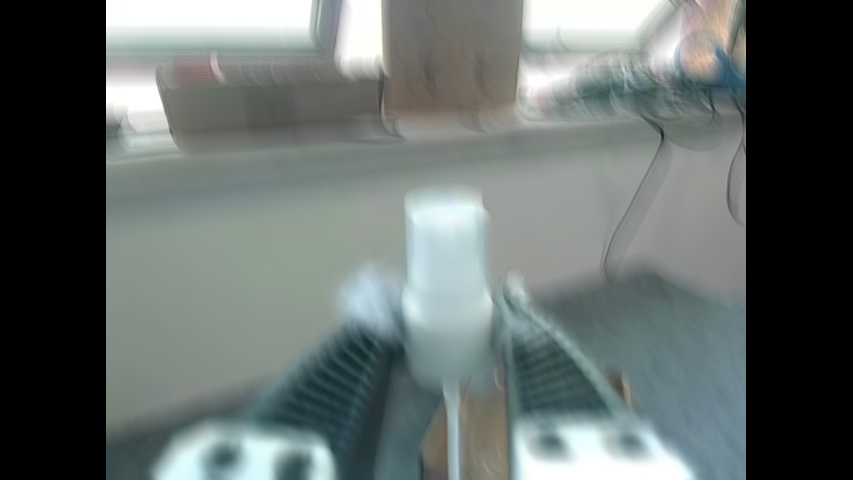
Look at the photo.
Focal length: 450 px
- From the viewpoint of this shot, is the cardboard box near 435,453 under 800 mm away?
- yes
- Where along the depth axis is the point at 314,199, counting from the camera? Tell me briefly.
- Approximately 452 mm.
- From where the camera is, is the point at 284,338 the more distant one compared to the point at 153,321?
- yes
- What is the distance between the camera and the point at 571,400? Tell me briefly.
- It's roughly 90 mm from the lens.
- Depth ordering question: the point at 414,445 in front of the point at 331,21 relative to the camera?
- yes
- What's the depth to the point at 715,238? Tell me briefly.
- About 778 mm from the camera.
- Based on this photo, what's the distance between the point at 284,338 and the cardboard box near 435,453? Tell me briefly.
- My estimate is 218 mm.
